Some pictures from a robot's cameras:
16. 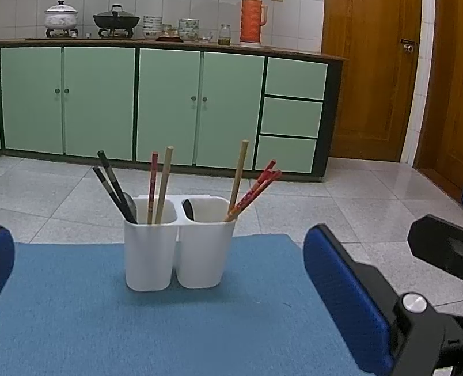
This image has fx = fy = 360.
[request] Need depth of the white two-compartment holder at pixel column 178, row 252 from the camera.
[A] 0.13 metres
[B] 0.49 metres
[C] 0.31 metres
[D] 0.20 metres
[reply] [B]
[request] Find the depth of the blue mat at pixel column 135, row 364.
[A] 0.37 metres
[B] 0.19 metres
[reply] [A]
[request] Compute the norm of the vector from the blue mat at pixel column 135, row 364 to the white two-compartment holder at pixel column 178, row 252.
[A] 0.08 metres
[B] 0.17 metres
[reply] [B]
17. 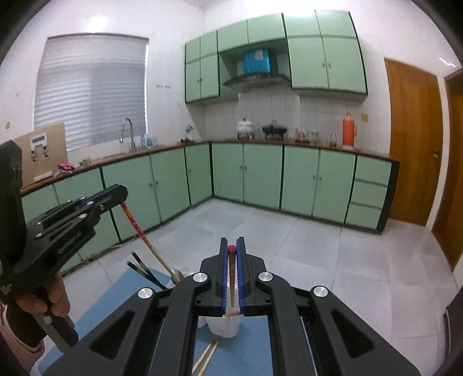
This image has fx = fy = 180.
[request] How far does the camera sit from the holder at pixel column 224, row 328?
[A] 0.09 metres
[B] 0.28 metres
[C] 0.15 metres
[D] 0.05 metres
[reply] [B]
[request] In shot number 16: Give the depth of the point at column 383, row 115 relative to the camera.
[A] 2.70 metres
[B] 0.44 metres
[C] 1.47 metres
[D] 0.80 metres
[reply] [A]
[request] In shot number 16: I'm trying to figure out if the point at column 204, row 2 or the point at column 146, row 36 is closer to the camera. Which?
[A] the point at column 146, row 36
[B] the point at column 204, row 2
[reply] [A]
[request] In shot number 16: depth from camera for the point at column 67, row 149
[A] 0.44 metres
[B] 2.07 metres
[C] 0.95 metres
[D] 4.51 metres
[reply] [B]
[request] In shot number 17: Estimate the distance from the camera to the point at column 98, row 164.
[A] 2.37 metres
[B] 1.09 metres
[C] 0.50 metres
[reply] [B]
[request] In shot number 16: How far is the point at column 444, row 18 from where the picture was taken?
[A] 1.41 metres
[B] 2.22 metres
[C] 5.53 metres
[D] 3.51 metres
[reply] [B]
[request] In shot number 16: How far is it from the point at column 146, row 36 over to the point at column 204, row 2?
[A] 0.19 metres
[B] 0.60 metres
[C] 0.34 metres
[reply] [B]
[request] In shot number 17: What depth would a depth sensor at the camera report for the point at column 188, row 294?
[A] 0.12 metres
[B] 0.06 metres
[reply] [B]
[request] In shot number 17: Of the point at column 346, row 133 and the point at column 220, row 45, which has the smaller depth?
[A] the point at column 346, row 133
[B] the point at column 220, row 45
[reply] [A]
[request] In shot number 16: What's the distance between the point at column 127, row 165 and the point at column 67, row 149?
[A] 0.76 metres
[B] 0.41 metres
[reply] [B]
